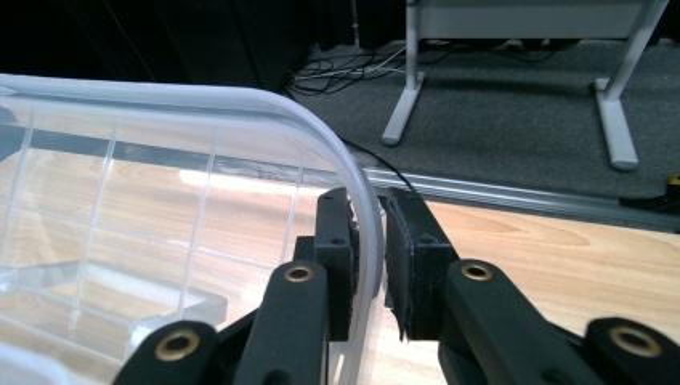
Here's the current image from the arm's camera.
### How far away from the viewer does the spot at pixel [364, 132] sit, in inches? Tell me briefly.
The camera is separated from the spot at pixel [364, 132] by 57.8 inches.

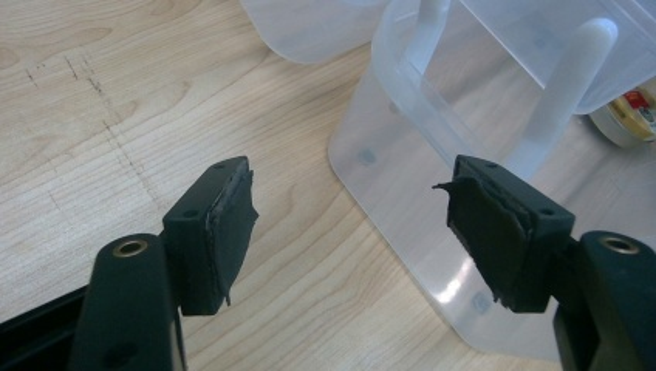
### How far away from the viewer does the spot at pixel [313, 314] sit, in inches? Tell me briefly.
The camera is separated from the spot at pixel [313, 314] by 7.3 inches.

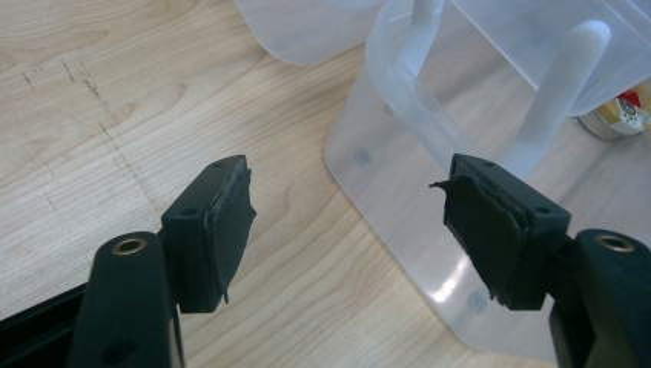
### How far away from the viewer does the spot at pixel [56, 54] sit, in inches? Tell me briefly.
The camera is separated from the spot at pixel [56, 54] by 8.1 inches.

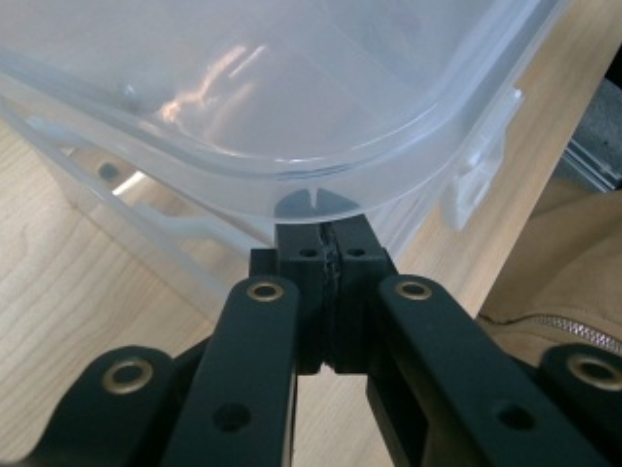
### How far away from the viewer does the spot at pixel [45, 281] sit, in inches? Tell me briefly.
The camera is separated from the spot at pixel [45, 281] by 9.0 inches.

